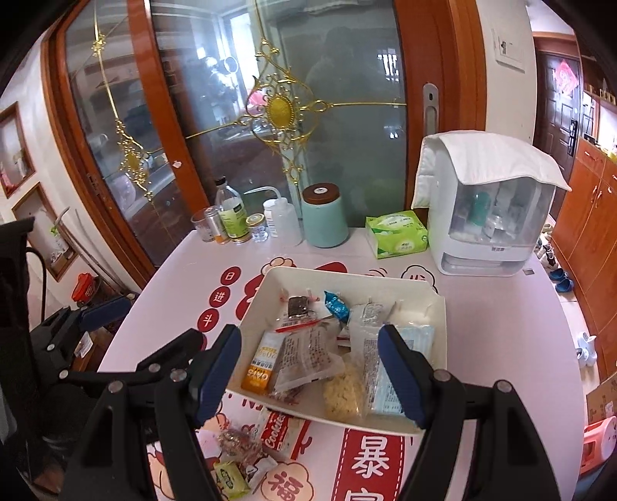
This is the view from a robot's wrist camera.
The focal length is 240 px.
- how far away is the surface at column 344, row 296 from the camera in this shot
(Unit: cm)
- Depth: 42.7 cm.
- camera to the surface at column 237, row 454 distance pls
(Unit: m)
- The surface at column 237, row 454 sits about 0.250 m away.
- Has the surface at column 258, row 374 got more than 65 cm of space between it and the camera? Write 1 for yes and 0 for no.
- 0
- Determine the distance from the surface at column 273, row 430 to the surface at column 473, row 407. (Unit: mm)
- They're about 322 mm apart.
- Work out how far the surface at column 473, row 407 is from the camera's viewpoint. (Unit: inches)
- Estimated at 2.1 in.
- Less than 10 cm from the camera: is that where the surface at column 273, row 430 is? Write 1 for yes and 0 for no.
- 0
